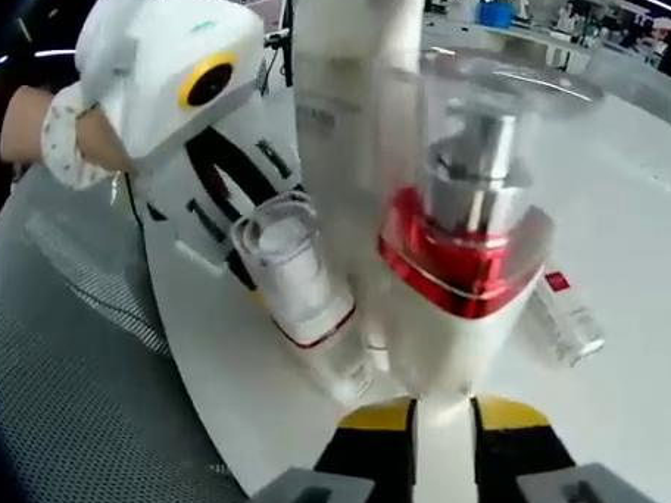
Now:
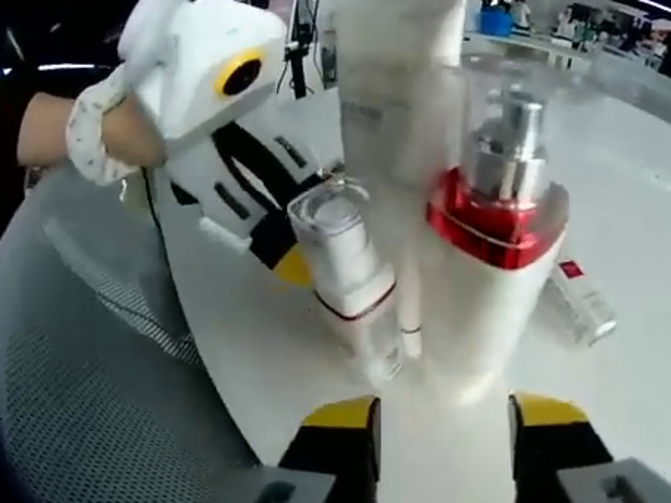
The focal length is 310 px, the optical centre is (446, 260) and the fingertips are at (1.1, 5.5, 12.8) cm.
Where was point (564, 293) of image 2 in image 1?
[548, 307]
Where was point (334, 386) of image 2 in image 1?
[305, 399]
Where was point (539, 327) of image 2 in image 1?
[519, 341]
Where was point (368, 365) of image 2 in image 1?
[333, 386]
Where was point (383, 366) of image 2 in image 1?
[350, 386]
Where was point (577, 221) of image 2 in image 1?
[570, 225]
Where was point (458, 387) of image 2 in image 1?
[431, 408]
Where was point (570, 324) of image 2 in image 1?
[552, 340]
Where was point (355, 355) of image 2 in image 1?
[319, 376]
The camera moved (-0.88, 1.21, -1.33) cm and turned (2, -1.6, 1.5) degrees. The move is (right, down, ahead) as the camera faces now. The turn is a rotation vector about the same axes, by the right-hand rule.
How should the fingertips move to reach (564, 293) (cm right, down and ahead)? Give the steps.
Same point in image 1: (548, 307)
Lens distortion: small
With the camera's turn undone = (548, 307) rotated by (-2, 1.6, -1.5) degrees = (560, 316)
Shift in y = 316 − 293 = 23 px
Pixels from centre = 316 − 260 = 56 px
Depth = (focal length × move down − pixels from centre × move ahead) / shift = (310 × 1.21 − 56 × (-1.33)) / 23 = (375.1 − (-74.48)) / 23 = 449.58 / 23 = 19.5 cm
Right of the camera ≈ 7.9 cm
Down from the camera ≈ 2.3 cm
From the fingertips = (right, down, depth) − fingertips = (7.9, 2.3, 19.5) − (1.1, 5.5, 12.8) = (6.8, -3.2, 6.7) cm
Would closing now pinch that exact spot? no
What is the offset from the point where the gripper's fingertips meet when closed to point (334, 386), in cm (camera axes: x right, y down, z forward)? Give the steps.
Same point in image 1: (305, 399)
Lens distortion: too large to triangulate
Depth ≈ 16.7 cm
Right of the camera ≈ -6.7 cm
Down from the camera ≈ 7.6 cm
From the fingertips = (right, down, depth) − fingertips = (-6.7, 7.6, 16.7) − (1.1, 5.5, 12.8) = (-7.8, 2.1, 3.9) cm
Would closing now pinch that exact spot? no
